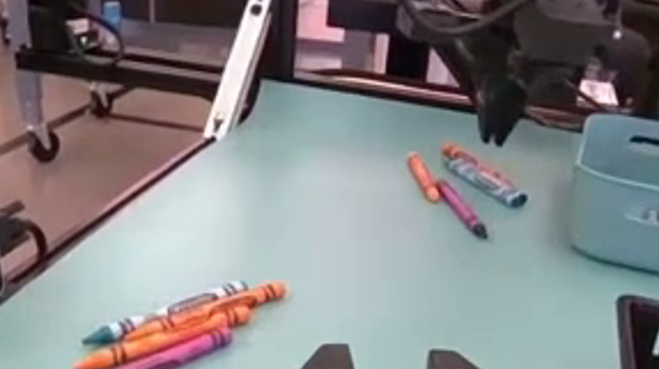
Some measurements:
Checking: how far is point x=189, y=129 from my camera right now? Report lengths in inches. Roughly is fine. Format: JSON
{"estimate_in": 124}

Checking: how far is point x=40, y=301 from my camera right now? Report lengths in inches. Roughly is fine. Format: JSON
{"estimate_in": 15}

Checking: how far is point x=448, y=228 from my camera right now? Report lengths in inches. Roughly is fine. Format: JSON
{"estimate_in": 20}

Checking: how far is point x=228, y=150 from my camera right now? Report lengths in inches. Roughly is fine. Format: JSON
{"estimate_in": 23}

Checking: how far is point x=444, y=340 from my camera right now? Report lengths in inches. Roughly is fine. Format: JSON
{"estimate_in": 15}

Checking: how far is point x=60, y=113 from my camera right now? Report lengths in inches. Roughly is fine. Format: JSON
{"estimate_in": 121}

